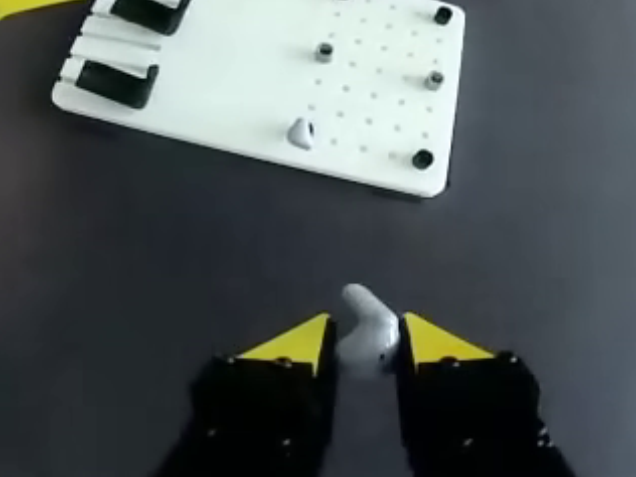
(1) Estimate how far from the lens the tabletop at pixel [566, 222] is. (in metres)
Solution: The depth is 0.284 metres.
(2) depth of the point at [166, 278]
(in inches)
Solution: I'd estimate 10.4 inches.
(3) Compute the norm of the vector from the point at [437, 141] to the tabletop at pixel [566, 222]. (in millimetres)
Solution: Around 120 millimetres, point to point.
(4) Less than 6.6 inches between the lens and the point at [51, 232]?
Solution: No.
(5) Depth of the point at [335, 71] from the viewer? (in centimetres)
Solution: I'd say 27.9 centimetres.
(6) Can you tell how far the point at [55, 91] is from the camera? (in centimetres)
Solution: Around 26.4 centimetres.
